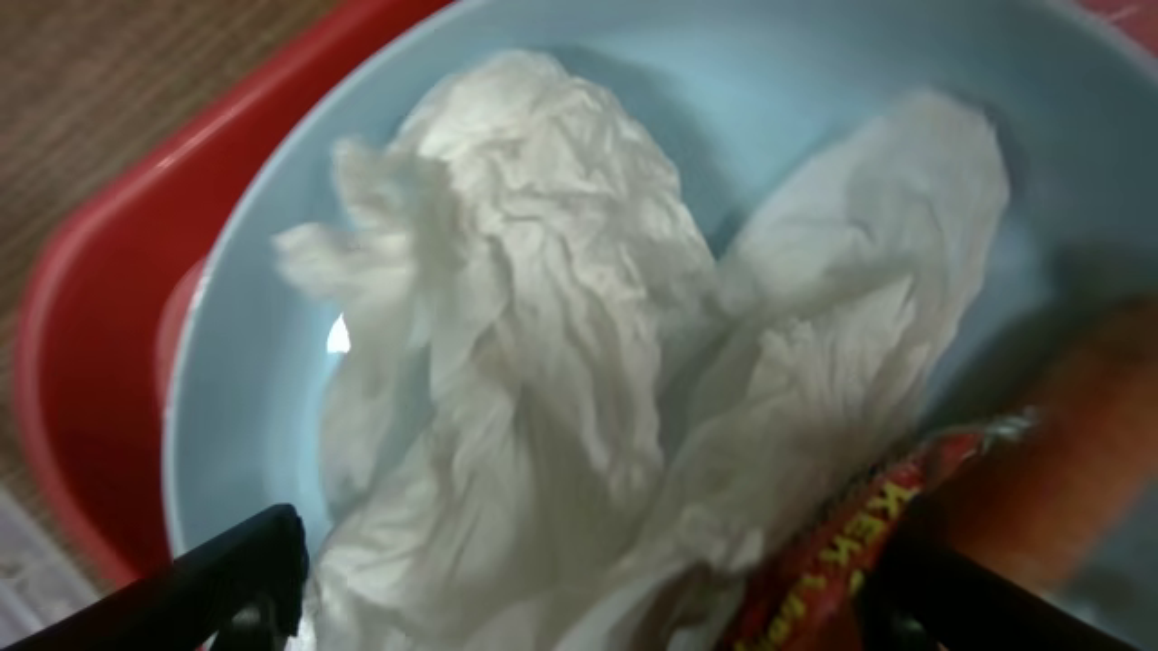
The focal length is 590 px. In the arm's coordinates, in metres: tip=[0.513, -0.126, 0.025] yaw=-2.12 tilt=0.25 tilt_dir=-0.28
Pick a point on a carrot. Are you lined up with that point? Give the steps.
Carrot: pixel (1035, 503)
Where the gripper would land: (575, 535)
Offset right in the image ≈ 0.073 m
Offset up in the image ≈ 0.007 m
Image right, in the arm's axes = (cos(yaw), sin(yaw)) = (cos(-2.12), sin(-2.12)) = (-0.522, -0.853)
Image up, in the arm's axes = (-sin(yaw), cos(yaw)) = (0.853, -0.522)
Move = offset right * image right + offset up * image up = 0.073 * (-0.522, -0.853) + 0.007 * (0.853, -0.522) = (-0.032, -0.066) m
New position = tip + move = (0.513, -0.126) + (-0.032, -0.066) = (0.481, -0.192) m
Length of the move = sqrt((-0.032)^2 + (-0.066)^2) = 0.073 m
Lined up (within 0.02 m)? 0.073 >= 0.02, so no
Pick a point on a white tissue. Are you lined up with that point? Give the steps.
White tissue: pixel (520, 263)
Where the gripper would land: (575, 535)
Offset right in the image ≈ -0.008 m
Offset up in the image ≈ 0.043 m
Image right, in the arm's axes = (cos(yaw), sin(yaw)) = (cos(-2.12), sin(-2.12)) = (-0.522, -0.853)
Image up, in the arm's axes = (-sin(yaw), cos(yaw)) = (0.853, -0.522)
Move = offset right * image right + offset up * image up = -0.008 * (-0.522, -0.853) + 0.043 * (0.853, -0.522) = (0.041, -0.016) m
New position = tip + move = (0.513, -0.126) + (0.041, -0.016) = (0.554, -0.142) m
Length of the move = sqrt(0.041^2 + (-0.016)^2) = 0.044 m
Lined up (within 0.02 m)? 0.044 >= 0.02, so no
